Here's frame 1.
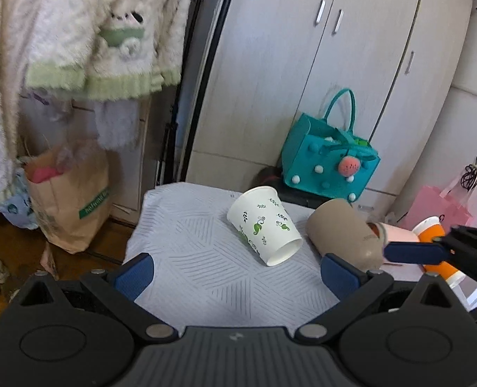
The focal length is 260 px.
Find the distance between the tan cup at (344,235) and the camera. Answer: 29.8 cm.
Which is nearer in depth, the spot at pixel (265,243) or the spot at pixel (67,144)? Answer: The spot at pixel (265,243).
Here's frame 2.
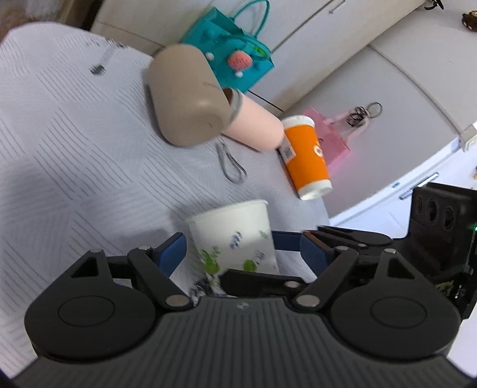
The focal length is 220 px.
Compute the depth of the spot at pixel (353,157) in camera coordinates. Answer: 83.7 cm.
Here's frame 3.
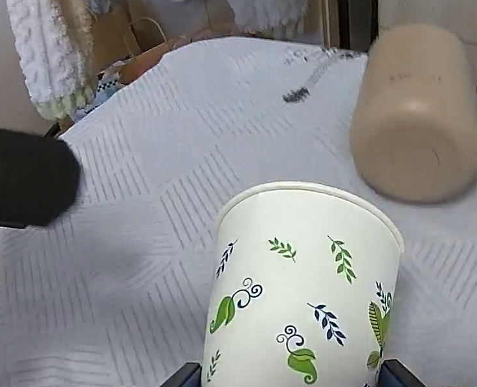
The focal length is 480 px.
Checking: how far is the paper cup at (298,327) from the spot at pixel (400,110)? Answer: 14.9 cm.
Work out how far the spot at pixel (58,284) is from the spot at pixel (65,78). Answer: 72.2 cm.
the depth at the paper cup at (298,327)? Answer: 11.7 cm.
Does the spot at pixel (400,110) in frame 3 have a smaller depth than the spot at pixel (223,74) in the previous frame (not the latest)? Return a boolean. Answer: True
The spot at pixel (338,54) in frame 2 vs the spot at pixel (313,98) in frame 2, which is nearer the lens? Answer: The spot at pixel (338,54) in frame 2.
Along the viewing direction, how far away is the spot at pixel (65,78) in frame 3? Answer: 88.3 cm.
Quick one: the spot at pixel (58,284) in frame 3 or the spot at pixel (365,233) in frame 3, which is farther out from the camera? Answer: The spot at pixel (58,284) in frame 3.
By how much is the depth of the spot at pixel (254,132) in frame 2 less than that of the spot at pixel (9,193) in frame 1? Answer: 21.5 cm.
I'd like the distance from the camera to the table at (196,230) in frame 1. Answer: 31.6 cm.
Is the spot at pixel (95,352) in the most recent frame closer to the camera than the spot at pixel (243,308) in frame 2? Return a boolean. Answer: False
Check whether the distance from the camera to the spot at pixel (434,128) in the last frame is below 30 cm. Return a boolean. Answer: True
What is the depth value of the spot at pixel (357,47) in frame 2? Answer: 84.1 cm.
